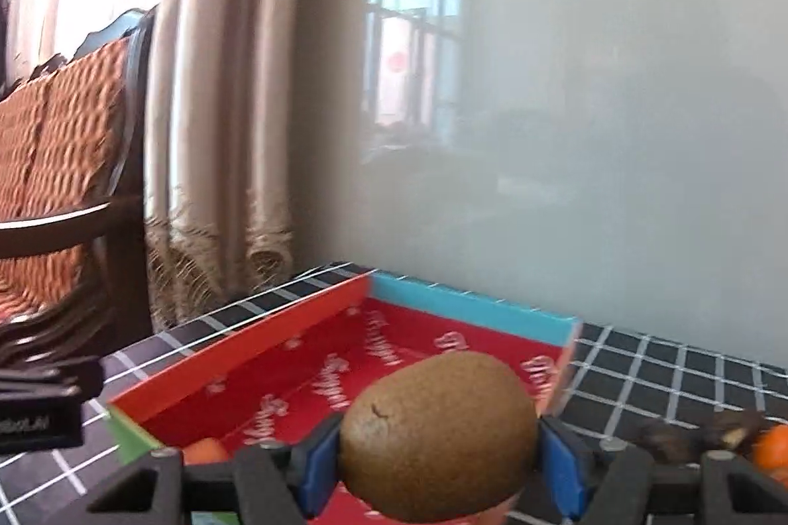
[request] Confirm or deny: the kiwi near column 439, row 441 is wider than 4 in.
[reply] No
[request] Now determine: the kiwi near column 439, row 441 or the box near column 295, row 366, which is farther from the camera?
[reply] The box
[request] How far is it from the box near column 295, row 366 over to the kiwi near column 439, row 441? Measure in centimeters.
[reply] 23.0 cm
